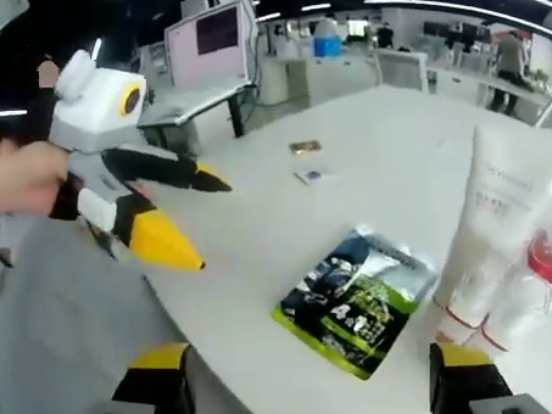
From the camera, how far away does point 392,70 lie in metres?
1.701

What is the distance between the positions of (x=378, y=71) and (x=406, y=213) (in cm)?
198.0

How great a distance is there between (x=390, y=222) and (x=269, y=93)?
3.702 meters

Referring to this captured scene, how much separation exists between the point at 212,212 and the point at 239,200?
48 mm

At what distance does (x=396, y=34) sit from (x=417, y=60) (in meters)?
3.266

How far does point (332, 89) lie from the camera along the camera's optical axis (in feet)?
8.772

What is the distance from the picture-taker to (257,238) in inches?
13.42

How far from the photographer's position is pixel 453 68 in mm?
1976

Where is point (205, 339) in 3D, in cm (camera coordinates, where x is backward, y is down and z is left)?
(-23.3, 13.1, 7.6)

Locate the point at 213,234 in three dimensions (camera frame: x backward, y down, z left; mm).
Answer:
(-365, 38, 90)

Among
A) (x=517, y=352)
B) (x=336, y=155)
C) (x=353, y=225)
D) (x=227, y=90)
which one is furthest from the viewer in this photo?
(x=227, y=90)

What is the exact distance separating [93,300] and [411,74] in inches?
84.08

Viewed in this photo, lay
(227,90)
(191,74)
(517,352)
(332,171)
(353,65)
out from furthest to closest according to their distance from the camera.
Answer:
(353,65)
(191,74)
(227,90)
(332,171)
(517,352)

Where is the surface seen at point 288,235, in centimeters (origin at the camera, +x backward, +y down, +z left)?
(-33.3, 3.7, -1.6)

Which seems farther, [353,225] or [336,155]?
[336,155]

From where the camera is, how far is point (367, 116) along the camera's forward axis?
68.3 centimetres

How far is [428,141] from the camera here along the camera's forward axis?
1.655 feet

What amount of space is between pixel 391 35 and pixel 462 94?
2947 mm

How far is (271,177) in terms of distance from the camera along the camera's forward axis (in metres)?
0.468

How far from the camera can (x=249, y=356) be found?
0.210 metres

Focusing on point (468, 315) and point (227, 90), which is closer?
point (468, 315)

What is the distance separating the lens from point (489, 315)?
101 millimetres

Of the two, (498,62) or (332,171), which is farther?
(498,62)
